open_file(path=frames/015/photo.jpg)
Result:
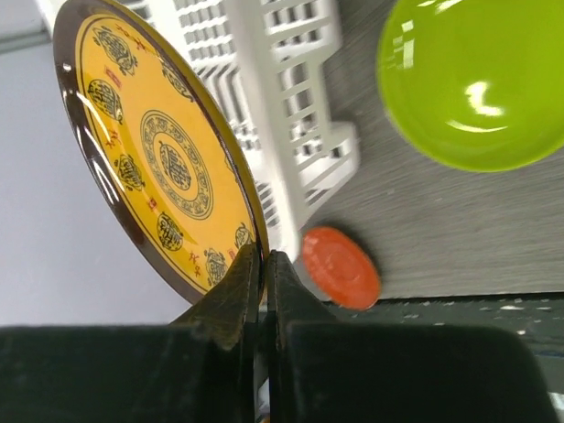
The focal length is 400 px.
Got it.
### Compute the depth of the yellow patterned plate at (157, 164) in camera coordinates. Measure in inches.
Approximately 7.6 inches.

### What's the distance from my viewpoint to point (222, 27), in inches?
Approximately 17.2 inches.

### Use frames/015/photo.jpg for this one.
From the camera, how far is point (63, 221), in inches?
Approximately 32.6 inches.

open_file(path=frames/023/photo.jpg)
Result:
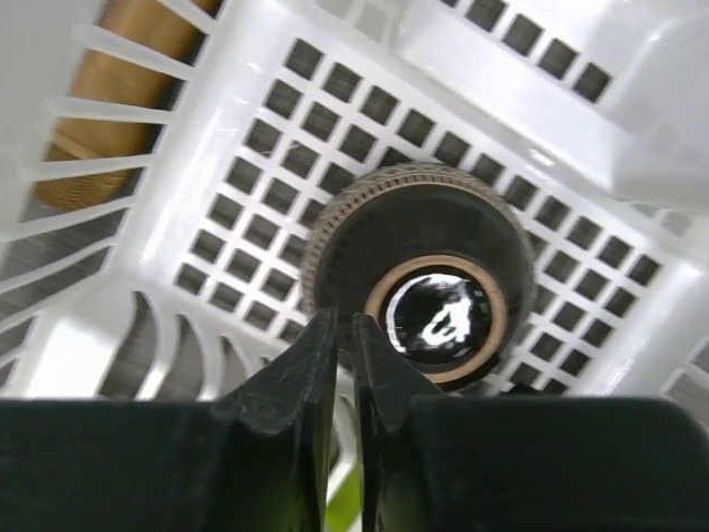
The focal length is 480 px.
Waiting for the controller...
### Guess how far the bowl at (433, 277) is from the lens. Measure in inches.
Approximately 7.0 inches.

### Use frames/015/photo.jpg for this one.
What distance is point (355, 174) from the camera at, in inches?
Approximately 16.9 inches.

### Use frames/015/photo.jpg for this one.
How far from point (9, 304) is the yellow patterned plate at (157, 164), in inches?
Approximately 29.6 inches.

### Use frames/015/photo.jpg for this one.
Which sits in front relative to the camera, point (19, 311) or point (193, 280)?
Point (193, 280).

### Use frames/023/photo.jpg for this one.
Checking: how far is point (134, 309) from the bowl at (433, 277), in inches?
Approximately 5.6 inches.

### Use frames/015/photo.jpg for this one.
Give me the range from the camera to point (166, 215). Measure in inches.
Approximately 8.5 inches.

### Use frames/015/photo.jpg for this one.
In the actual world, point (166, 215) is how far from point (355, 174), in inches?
Approximately 10.2 inches.

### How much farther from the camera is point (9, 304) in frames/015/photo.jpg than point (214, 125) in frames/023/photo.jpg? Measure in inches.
20.9 inches.

